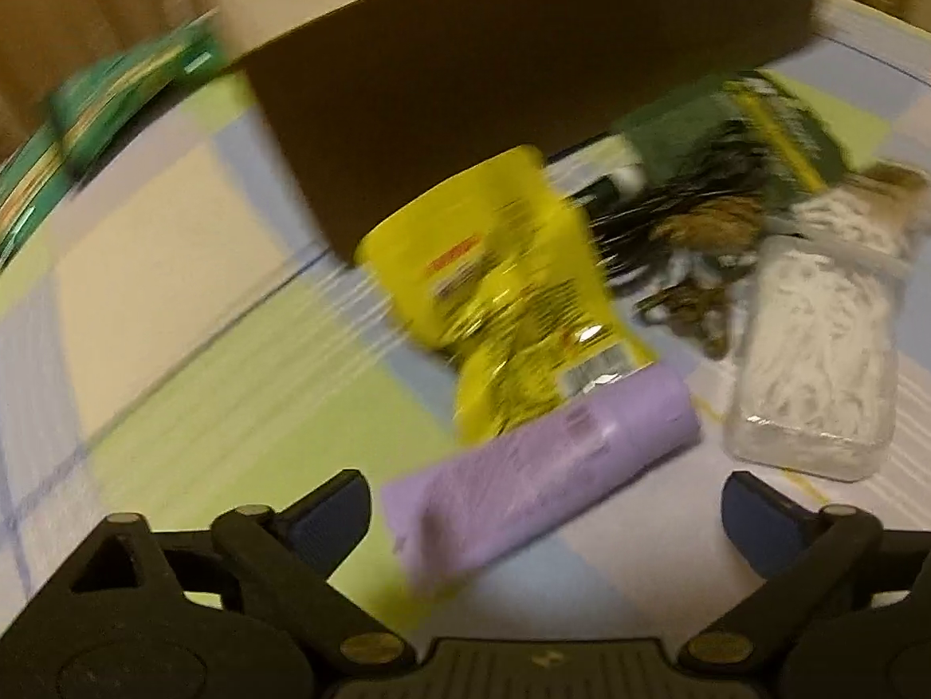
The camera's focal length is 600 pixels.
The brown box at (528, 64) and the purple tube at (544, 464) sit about 16.7 cm from each other.
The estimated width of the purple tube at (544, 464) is 3.4 cm.
